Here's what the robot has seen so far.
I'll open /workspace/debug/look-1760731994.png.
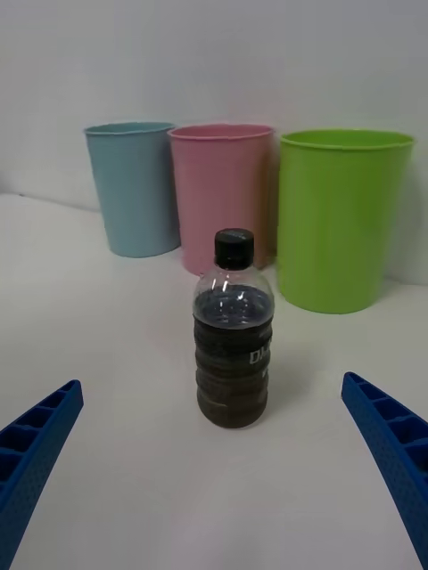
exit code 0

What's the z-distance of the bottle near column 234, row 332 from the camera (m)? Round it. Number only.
0.27
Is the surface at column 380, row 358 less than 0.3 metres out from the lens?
nope
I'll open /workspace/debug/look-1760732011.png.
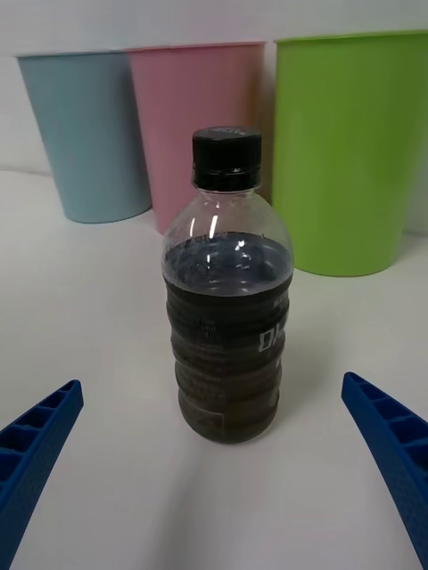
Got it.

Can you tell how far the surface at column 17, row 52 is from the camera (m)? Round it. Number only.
0.63
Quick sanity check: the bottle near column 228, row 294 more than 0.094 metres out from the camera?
yep
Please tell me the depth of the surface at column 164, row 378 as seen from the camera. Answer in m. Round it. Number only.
0.27
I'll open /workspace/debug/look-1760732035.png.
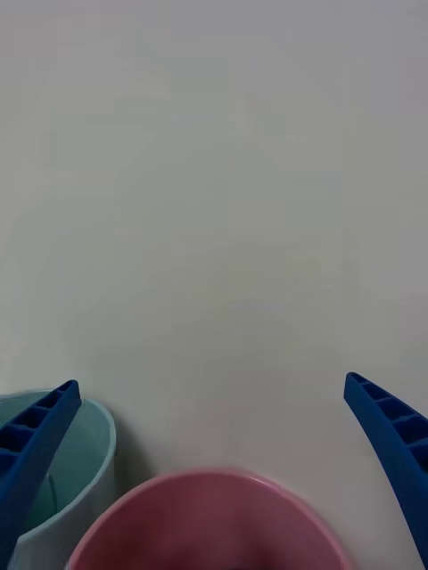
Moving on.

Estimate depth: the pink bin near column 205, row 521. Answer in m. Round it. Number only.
0.26
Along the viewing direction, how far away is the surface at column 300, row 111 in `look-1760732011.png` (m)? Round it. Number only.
0.32
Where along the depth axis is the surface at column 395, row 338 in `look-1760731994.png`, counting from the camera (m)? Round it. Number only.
0.44
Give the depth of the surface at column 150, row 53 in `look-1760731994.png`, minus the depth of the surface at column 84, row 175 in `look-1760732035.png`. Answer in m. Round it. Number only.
0.36
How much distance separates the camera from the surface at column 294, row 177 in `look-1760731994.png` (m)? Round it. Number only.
0.43
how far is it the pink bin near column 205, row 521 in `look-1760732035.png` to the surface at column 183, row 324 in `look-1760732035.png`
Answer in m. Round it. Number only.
0.15
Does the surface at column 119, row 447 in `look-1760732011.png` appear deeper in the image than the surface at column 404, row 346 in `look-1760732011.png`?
nope
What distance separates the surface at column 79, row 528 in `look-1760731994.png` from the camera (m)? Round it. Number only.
0.26
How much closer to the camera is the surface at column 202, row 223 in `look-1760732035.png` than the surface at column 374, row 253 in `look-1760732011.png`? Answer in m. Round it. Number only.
0.15
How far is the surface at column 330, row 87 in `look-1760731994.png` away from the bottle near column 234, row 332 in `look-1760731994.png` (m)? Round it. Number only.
0.42
